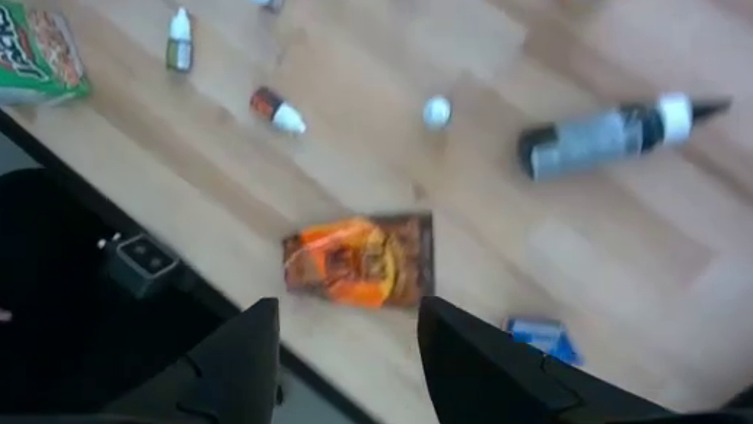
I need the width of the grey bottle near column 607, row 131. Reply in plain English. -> The true width of the grey bottle near column 607, row 131 is 3.2 cm.
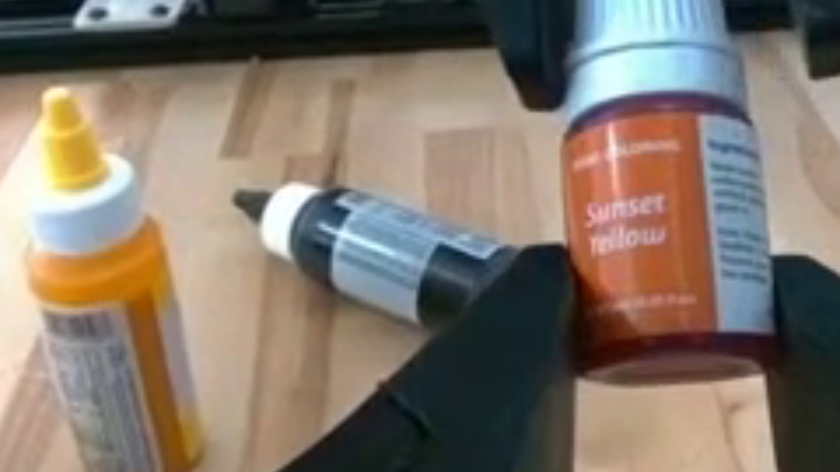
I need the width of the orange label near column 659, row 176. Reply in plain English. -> The true width of the orange label near column 659, row 176 is 1.7 cm.
